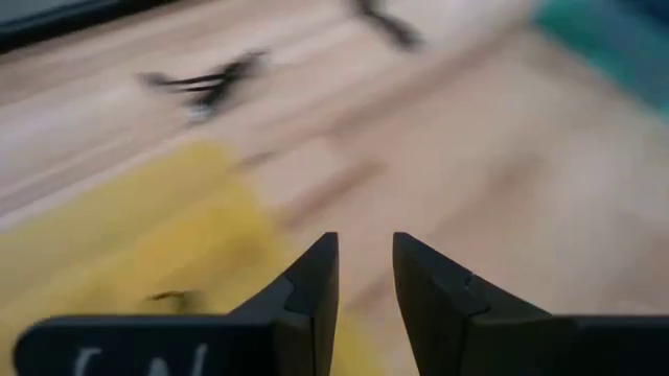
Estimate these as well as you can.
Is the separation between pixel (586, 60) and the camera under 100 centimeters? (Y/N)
Y
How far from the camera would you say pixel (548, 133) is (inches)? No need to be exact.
About 14 inches
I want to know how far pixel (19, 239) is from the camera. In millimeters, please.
About 191 millimeters
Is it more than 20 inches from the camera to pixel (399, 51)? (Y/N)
N
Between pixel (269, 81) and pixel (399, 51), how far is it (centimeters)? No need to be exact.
About 16 centimeters
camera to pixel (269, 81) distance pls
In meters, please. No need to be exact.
About 0.34 meters
